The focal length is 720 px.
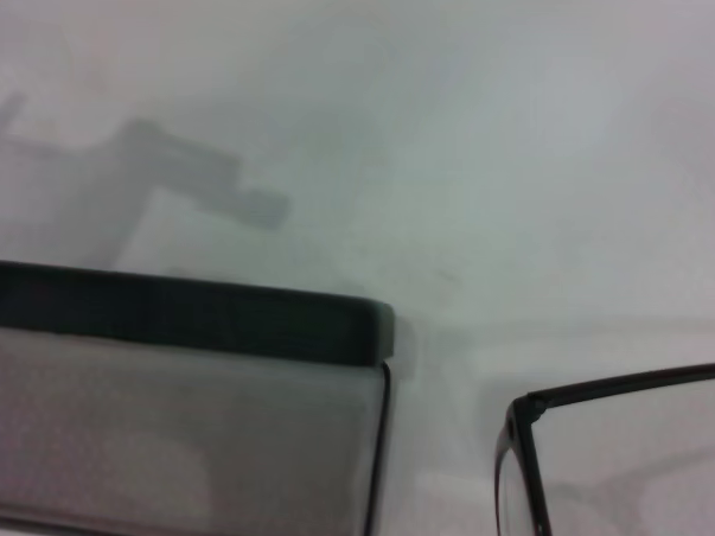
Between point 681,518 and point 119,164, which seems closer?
point 681,518

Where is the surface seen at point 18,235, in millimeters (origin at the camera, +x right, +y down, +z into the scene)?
(-136, -13, 293)

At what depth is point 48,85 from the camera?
33.0 cm

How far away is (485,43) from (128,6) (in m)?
0.17

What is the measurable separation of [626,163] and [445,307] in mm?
99

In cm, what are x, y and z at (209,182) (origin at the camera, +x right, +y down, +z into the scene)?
(-6.2, -3.6, 30.1)

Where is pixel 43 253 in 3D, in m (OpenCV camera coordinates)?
(-0.124, -0.006, 0.288)

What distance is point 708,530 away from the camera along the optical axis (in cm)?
22.7

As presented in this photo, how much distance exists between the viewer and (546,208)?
0.936ft

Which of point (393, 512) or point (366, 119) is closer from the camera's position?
point (393, 512)

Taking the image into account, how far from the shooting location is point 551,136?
0.989ft

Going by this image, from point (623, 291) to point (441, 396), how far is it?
7.9 centimetres

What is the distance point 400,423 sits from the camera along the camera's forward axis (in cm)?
24.8

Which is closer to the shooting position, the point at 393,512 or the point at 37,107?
the point at 393,512

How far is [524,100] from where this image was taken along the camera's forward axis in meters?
0.31

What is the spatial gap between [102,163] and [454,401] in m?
0.18

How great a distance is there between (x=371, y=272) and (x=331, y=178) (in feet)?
0.16

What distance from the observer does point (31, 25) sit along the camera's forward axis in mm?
347

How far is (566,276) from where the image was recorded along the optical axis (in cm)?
27.0

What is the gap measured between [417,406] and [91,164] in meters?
0.17

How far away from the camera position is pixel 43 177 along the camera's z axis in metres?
0.31
